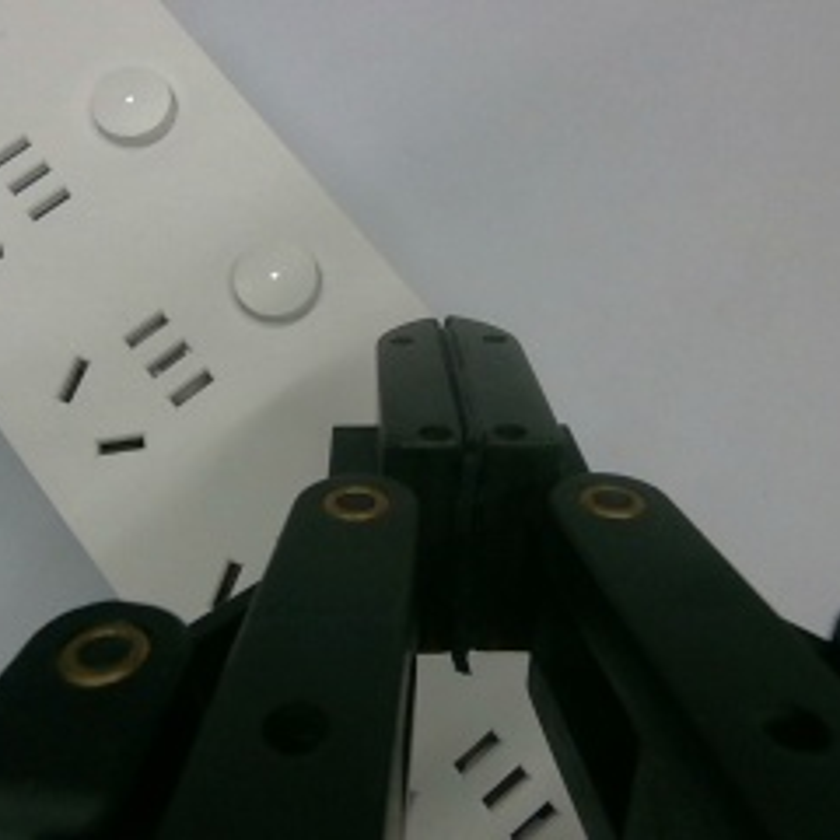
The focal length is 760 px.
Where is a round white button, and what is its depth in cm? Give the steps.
Pixel: (134, 103)
Edge pixels: (105, 133), (160, 79)
Size in the image = √((160 - 105)² + (133 - 79)²) = 77 px
True size ≈ 1.4 cm
Distance = focal length × true size / size in the image = 760 × 1.4 / 77 = 13.8 cm
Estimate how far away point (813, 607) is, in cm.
14.8
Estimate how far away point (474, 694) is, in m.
0.115
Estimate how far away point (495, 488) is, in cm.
8.2
